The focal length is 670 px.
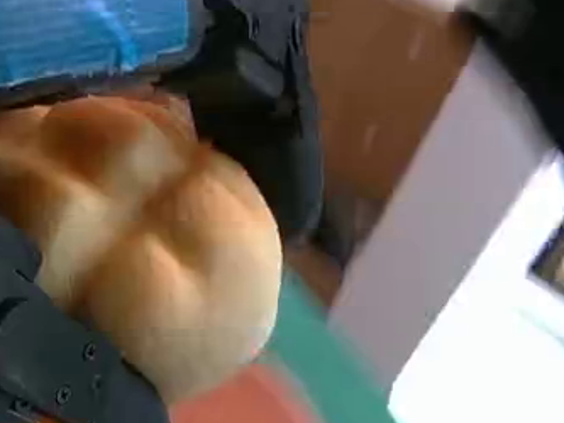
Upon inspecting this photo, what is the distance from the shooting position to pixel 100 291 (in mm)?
112

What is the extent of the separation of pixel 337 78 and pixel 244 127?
5.654ft

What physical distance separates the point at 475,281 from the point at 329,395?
658 millimetres

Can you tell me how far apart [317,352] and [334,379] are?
2.4 cm

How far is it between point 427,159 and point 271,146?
91.5 cm

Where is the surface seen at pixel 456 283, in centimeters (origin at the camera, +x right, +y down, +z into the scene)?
(25.4, 10.5, 102.9)

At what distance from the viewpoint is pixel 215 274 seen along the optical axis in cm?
11.9

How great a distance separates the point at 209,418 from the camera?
11.32 inches

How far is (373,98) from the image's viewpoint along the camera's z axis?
5.836 feet

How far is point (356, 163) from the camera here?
184.7 centimetres

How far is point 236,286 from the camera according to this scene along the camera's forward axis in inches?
4.75

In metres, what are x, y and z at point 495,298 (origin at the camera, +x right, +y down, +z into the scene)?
(0.344, 0.141, 1.143)

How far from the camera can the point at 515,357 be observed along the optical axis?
3.676 feet

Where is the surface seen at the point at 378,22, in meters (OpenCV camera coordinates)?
(0.245, -0.487, 1.732)

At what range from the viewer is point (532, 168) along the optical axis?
0.93 m

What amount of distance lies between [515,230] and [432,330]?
199 mm

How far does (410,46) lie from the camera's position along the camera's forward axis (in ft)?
5.58
